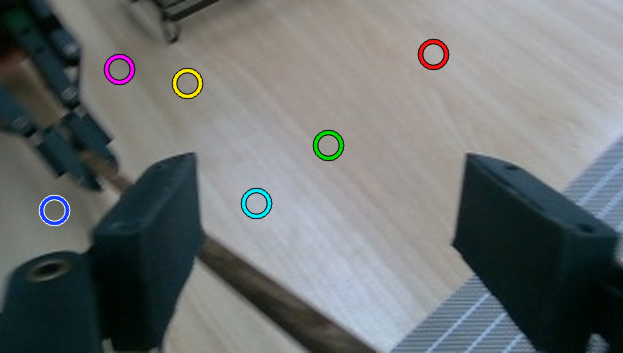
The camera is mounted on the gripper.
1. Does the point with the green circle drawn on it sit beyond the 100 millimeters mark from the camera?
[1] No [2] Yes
2
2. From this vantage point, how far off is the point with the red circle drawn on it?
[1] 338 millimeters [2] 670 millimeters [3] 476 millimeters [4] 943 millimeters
1
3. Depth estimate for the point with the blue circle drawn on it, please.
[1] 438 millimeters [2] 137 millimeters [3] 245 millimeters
3
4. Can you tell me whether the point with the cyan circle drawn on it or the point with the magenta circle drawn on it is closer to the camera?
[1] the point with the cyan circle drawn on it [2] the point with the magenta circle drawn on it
1
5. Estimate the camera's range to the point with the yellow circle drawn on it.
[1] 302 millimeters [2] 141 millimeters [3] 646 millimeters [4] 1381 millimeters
1
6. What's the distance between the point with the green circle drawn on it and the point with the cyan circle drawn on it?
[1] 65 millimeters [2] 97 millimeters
1
